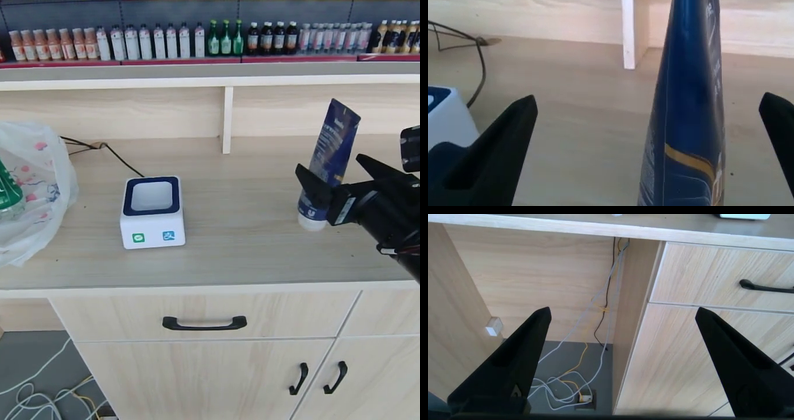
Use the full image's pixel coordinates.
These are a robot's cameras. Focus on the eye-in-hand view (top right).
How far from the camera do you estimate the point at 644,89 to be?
1.445 ft

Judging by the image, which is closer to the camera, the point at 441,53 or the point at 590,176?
the point at 590,176

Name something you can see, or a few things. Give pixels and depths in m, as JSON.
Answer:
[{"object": "tube", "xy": [687, 133], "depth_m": 0.117}]

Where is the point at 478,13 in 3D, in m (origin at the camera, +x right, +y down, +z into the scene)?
(-0.316, -0.216, 0.728)

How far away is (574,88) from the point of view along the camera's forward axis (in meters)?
0.466

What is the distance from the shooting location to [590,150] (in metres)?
0.335

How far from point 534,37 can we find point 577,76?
25.2cm

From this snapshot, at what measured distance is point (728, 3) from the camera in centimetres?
47.9

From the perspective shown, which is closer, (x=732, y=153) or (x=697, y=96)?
(x=697, y=96)

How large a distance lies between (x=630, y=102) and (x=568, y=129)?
96 millimetres

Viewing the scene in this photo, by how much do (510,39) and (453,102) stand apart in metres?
0.414

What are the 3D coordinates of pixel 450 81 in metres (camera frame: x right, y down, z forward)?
(-0.279, -0.037, 0.529)

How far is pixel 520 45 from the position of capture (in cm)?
66.0

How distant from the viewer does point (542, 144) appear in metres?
0.352

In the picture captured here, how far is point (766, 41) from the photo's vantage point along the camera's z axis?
484 mm

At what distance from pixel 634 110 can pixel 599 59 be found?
0.189 m

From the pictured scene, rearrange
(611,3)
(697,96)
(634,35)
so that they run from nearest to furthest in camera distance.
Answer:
(697,96) < (634,35) < (611,3)

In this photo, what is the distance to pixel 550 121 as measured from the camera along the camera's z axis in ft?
1.291
